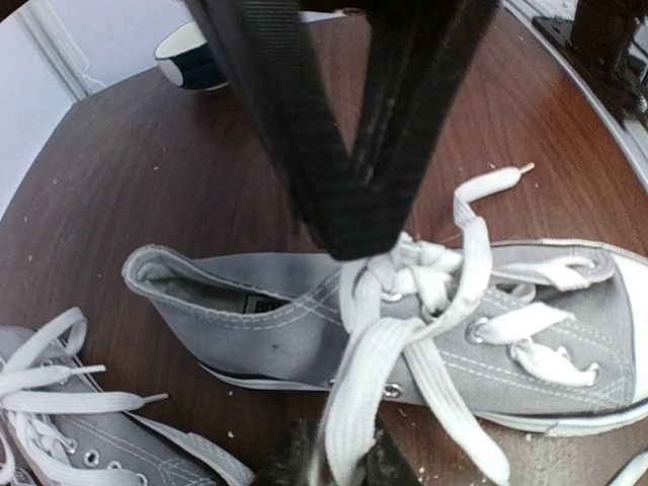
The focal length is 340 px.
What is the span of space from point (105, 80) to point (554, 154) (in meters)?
0.696

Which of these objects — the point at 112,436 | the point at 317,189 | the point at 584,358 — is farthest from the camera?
the point at 112,436

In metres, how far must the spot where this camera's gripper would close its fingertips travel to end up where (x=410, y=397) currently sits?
0.028

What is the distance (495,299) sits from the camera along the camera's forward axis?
0.327ft

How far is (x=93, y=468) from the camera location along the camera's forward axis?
0.341 ft

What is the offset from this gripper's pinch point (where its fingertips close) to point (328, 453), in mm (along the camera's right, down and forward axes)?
(-2, -7, -24)

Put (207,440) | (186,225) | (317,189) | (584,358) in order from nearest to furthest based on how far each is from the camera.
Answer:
1. (317,189)
2. (584,358)
3. (207,440)
4. (186,225)

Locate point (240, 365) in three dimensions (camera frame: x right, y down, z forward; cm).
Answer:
(-3.5, 4.2, 12.0)

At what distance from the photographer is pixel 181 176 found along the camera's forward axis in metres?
0.252

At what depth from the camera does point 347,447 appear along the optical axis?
0.227ft

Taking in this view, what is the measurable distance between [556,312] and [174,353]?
0.187 metres

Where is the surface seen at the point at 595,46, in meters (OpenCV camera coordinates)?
(0.249, -0.196, 0.215)

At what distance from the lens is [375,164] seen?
2.53 inches

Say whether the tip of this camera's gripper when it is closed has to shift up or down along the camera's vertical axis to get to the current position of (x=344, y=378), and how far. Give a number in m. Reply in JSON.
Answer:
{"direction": "up", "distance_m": 0.024}

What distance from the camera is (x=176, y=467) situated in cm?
10.8

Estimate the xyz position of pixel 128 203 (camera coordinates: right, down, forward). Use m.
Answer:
(-0.175, -0.043, 0.252)

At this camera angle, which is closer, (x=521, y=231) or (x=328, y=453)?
(x=328, y=453)

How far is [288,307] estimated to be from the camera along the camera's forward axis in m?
0.108

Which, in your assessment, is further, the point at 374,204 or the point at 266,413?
the point at 266,413

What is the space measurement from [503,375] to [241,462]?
0.409ft

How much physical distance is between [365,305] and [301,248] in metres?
0.111

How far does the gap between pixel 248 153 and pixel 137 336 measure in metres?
0.155

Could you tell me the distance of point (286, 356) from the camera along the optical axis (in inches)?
4.30

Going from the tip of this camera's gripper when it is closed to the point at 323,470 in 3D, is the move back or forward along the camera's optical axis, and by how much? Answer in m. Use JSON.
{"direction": "back", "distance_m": 0.022}

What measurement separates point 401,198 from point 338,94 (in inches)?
9.31

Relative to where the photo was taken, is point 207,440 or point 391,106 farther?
point 207,440

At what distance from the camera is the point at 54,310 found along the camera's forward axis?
21.1cm
